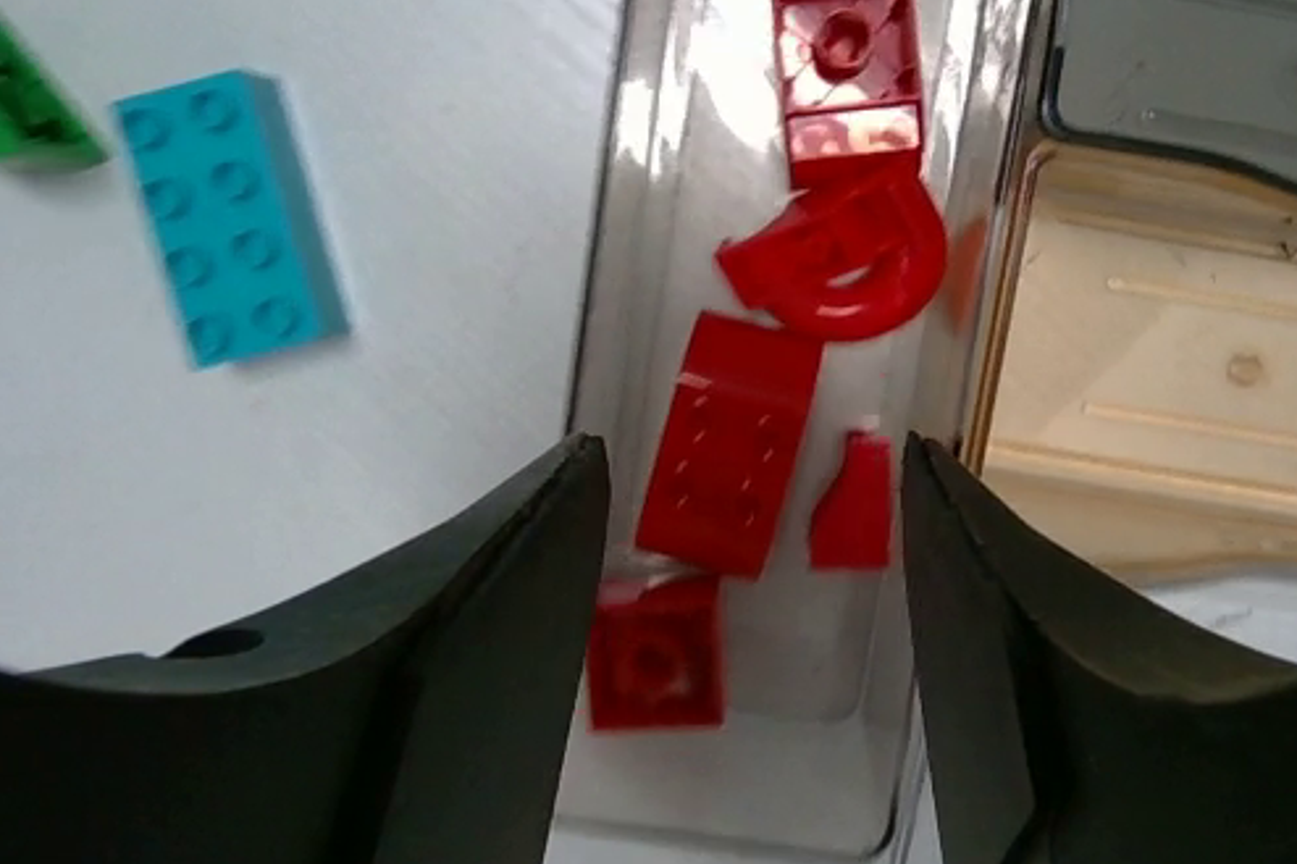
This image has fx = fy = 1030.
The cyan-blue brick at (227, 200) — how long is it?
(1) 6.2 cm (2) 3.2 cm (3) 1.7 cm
1
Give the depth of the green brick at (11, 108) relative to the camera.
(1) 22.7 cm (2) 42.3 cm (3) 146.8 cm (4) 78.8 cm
1
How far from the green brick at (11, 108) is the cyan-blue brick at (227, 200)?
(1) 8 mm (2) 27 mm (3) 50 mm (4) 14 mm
3
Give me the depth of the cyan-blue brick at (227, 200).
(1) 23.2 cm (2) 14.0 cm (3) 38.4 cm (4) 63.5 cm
1
